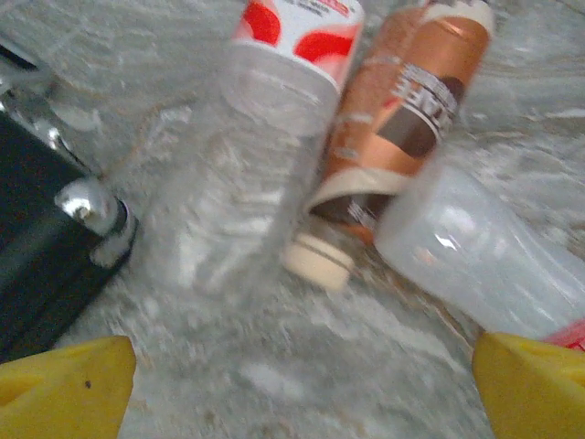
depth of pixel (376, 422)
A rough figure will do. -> 0.18 metres or so.
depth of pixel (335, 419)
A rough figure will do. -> 0.18 metres or so.
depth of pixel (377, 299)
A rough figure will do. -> 0.19 metres or so.
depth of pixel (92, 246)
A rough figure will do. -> 0.13 metres or so.
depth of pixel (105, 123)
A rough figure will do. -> 0.20 metres or so.
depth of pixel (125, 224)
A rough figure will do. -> 0.15 metres or so.
